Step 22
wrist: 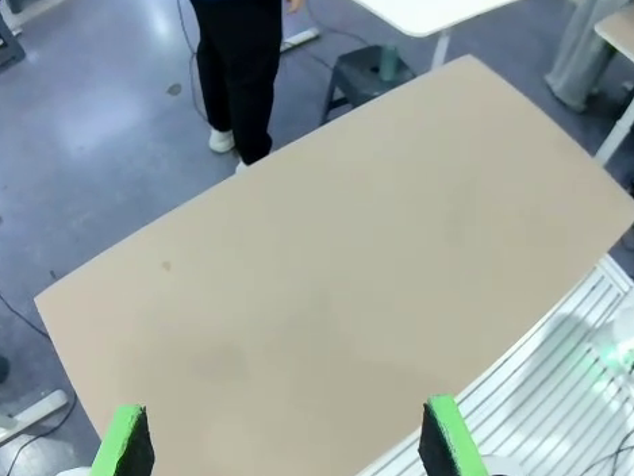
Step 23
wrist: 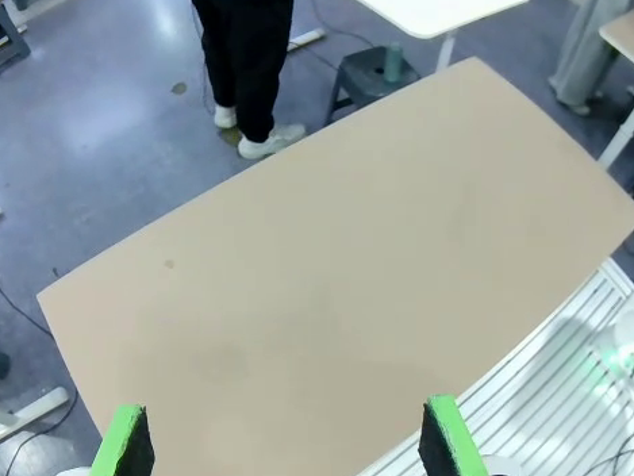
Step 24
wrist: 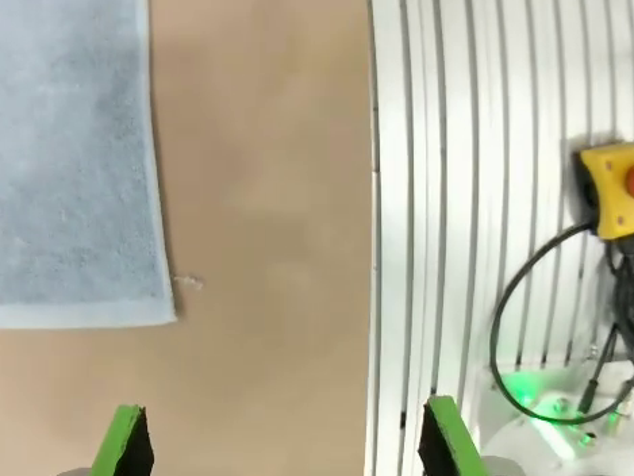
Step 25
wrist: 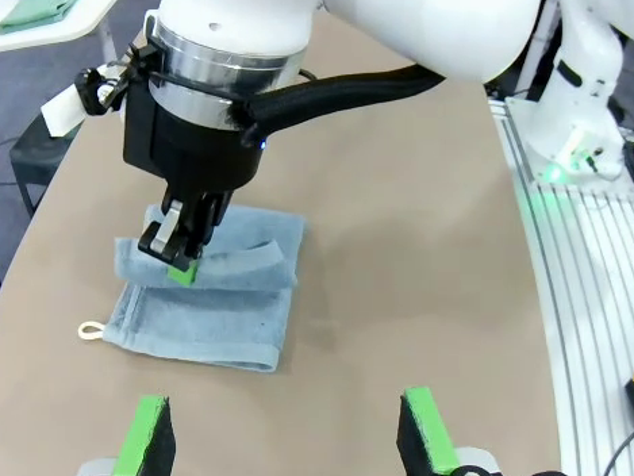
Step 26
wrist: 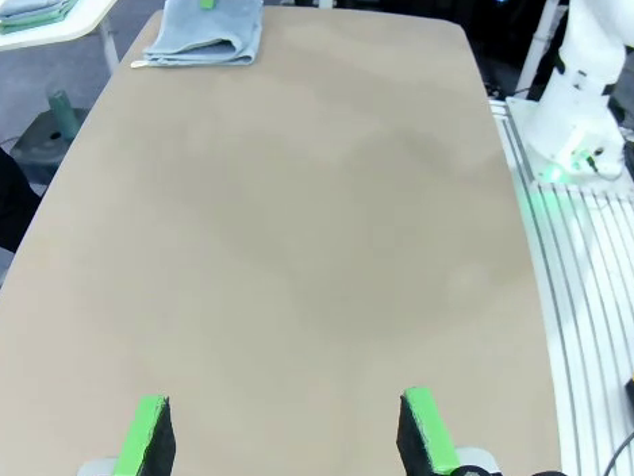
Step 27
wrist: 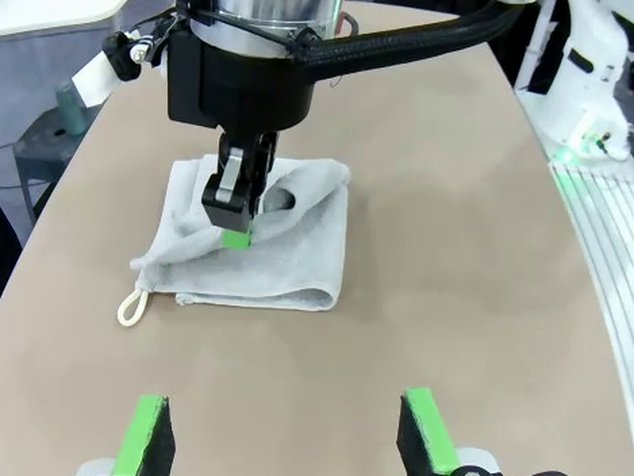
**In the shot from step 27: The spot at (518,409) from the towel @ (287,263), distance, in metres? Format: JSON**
{"value_m": 0.25}

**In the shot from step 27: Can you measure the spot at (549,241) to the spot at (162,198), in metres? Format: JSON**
{"value_m": 0.42}

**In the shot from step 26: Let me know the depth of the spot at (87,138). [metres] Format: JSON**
{"value_m": 0.63}

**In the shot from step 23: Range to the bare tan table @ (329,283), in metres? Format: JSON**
{"value_m": 0.87}

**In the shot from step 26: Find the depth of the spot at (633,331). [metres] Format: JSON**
{"value_m": 0.64}

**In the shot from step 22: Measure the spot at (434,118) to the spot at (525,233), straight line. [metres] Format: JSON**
{"value_m": 0.34}

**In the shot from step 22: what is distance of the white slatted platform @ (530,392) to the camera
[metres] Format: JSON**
{"value_m": 0.91}

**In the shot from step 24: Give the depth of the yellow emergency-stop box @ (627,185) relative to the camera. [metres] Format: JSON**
{"value_m": 0.36}

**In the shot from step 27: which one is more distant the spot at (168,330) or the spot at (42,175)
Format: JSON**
{"value": "spot at (42,175)"}

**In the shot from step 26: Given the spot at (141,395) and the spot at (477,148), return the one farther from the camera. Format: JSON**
{"value": "spot at (477,148)"}

